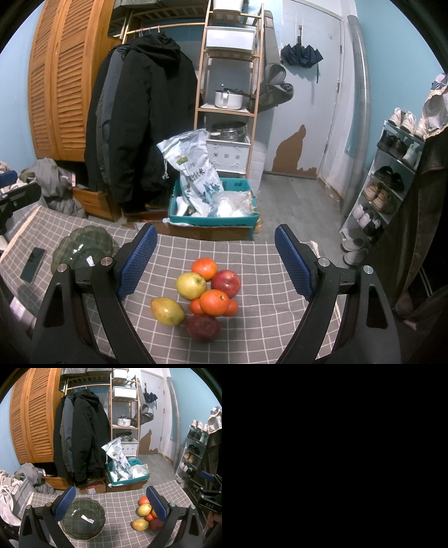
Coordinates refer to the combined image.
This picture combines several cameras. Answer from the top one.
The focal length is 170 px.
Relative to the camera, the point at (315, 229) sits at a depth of 1088 millimeters.
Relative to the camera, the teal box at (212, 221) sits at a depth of 639 millimeters.
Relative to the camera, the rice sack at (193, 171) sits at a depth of 710 millimeters.
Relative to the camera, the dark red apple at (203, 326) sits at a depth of 248 millimeters.
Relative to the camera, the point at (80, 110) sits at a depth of 617 millimeters.
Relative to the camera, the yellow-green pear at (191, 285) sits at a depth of 322 millimeters.
